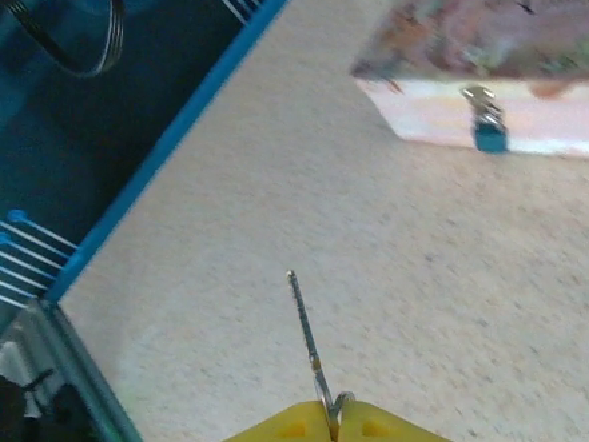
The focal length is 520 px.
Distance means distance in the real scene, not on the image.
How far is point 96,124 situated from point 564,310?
0.659m

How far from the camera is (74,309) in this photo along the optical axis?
0.696m

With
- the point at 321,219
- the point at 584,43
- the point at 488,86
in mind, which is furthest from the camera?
the point at 321,219

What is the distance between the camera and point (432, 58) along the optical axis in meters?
0.397

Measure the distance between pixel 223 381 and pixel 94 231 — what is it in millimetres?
407

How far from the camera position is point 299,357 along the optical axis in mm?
438

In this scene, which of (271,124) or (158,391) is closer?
(158,391)

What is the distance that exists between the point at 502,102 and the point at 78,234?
0.644 meters

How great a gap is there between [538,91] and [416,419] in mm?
234

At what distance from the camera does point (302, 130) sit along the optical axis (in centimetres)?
59.8

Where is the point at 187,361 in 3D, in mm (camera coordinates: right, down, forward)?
(-104, 138, 517)

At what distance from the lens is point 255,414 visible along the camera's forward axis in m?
0.434

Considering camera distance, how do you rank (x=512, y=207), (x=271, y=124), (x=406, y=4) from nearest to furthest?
1. (x=512, y=207)
2. (x=406, y=4)
3. (x=271, y=124)

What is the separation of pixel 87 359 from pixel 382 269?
38.6cm

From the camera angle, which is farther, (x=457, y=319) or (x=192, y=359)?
(x=192, y=359)

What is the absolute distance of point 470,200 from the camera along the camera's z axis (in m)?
0.414

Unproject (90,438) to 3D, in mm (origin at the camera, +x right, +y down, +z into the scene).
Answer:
(-202, 216, 522)

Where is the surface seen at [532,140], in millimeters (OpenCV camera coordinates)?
(180, -61, 386)

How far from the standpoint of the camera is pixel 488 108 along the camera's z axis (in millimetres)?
374

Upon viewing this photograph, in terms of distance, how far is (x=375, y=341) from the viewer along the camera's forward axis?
401 millimetres

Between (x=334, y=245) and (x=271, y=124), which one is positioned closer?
(x=334, y=245)

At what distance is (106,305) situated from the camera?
655 millimetres

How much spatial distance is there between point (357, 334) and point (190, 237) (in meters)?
0.278
